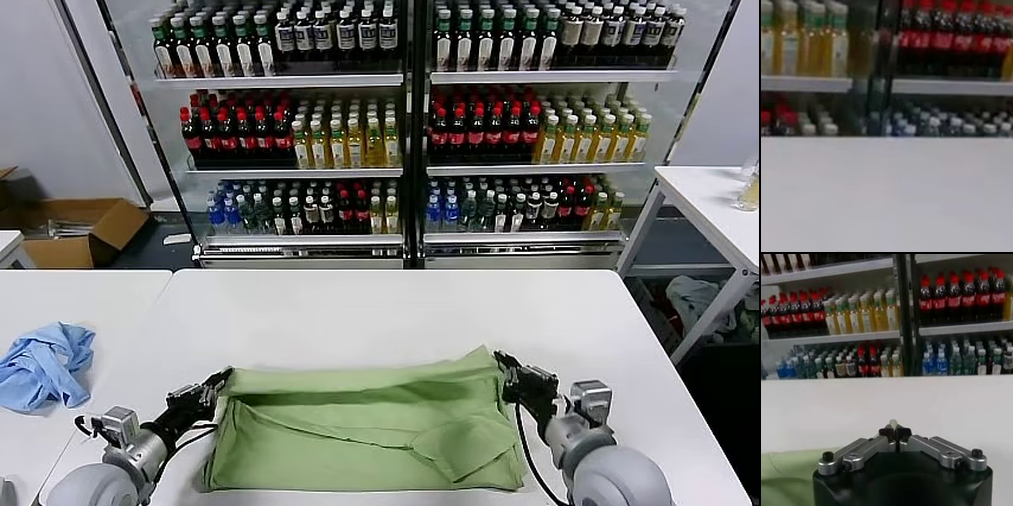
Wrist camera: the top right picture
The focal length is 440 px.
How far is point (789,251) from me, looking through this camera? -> 33 cm
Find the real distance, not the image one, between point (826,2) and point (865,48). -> 22 cm
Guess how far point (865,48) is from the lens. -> 124 cm
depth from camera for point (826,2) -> 134 cm
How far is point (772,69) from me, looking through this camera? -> 123 cm
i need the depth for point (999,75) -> 156 cm
